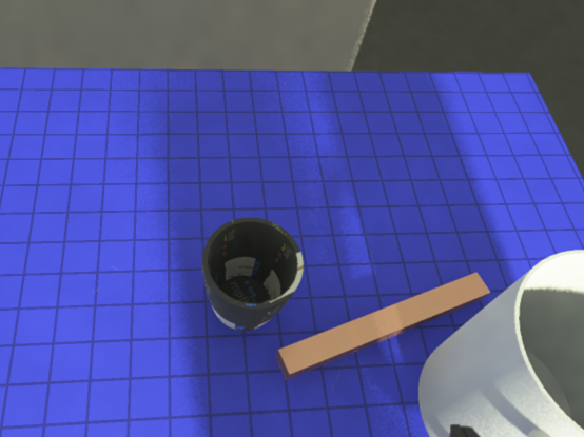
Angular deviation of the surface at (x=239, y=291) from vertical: 90 deg
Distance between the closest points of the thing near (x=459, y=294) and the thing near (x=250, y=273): 14 mm
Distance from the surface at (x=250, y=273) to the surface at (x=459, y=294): 112 mm
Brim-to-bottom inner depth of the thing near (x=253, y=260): 48 mm
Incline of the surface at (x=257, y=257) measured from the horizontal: 80 deg
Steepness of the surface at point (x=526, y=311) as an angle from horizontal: 89 deg
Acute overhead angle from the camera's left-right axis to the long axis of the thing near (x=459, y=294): 25 deg
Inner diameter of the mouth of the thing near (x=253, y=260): 41 mm
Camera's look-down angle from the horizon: 58 deg
